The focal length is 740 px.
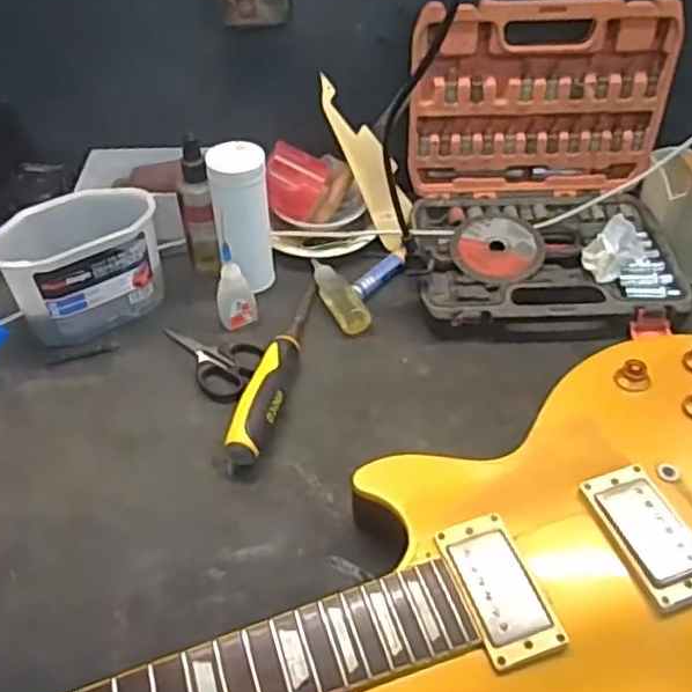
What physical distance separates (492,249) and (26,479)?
0.466m

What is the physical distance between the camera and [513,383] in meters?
0.647

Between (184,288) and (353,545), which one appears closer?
(353,545)

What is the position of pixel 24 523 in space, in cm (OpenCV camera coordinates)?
(-23.7, 13.2, 54.3)

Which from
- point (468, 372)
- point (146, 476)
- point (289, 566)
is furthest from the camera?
point (468, 372)

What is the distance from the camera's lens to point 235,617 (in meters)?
0.495

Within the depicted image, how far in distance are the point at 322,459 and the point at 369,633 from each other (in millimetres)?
183

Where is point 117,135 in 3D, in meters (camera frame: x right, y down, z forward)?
(-0.239, -0.218, 0.780)

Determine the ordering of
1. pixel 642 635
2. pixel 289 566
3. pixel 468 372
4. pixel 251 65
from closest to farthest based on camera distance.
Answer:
pixel 642 635, pixel 289 566, pixel 468 372, pixel 251 65

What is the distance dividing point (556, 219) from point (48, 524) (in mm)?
549

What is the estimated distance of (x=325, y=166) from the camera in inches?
29.32

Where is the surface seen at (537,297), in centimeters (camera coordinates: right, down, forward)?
(17.8, -4.3, 68.4)

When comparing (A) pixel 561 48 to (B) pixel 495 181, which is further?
(B) pixel 495 181

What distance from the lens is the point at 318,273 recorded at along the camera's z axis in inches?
28.45

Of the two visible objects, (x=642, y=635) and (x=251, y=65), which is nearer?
(x=642, y=635)

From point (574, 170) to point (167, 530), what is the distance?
0.545m

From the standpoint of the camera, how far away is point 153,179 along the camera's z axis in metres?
0.776

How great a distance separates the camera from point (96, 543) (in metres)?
0.528

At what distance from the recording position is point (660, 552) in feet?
1.448

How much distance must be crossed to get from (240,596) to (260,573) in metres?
0.021

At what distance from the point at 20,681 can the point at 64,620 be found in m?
0.042

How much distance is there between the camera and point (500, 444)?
596mm

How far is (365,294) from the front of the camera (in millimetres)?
702
